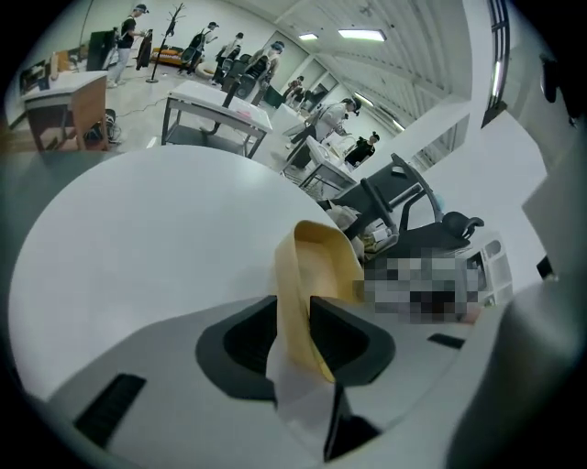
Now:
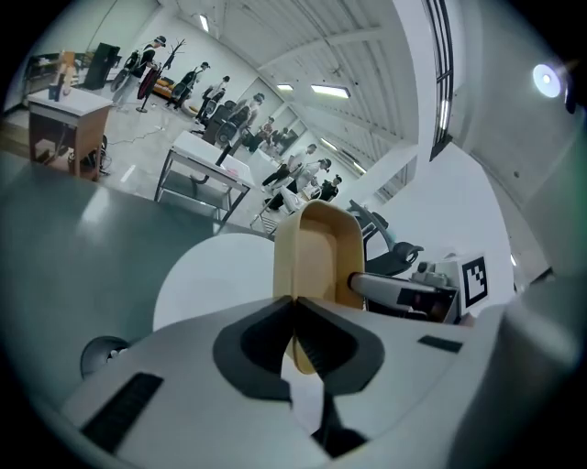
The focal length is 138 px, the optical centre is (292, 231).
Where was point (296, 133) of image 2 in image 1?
[326, 87]
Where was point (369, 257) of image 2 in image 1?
[411, 227]
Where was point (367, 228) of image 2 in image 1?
[412, 189]
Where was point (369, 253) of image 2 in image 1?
[411, 221]
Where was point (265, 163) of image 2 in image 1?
[290, 117]
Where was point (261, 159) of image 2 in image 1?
[286, 114]
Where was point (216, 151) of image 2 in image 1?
[226, 96]
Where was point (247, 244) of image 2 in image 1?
[217, 163]
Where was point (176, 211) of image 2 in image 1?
hidden
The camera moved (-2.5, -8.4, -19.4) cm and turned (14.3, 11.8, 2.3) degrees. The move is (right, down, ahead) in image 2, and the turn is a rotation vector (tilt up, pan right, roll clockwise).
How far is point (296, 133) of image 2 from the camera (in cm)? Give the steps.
Same point in image 1: (326, 87)
Lens distortion: too large to triangulate
Depth ≈ 482.6 cm
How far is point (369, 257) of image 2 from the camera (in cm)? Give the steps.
Same point in image 1: (411, 227)
Lens distortion: too large to triangulate
Depth ≈ 123.3 cm
